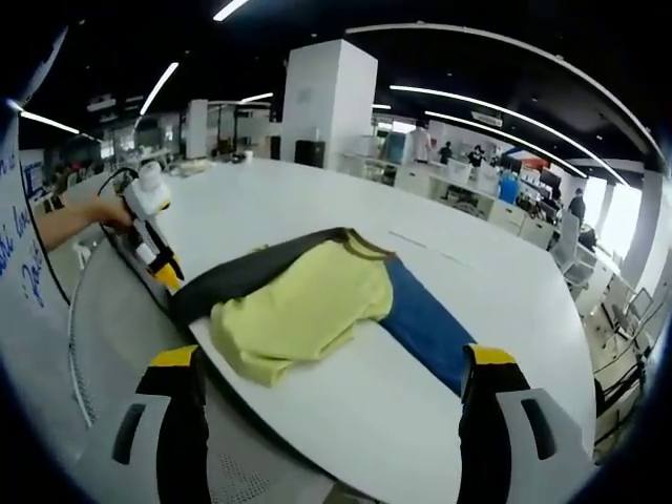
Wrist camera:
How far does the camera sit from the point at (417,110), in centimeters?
Roughly 505.3 cm

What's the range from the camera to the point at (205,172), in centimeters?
Roughly 123.3 cm

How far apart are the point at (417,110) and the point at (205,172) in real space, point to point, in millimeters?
Roughly 6133 mm

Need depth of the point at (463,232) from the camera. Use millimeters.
Roughly 741 mm

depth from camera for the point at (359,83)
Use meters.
Roughly 2.606 m

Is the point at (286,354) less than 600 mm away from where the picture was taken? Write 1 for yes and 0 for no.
1

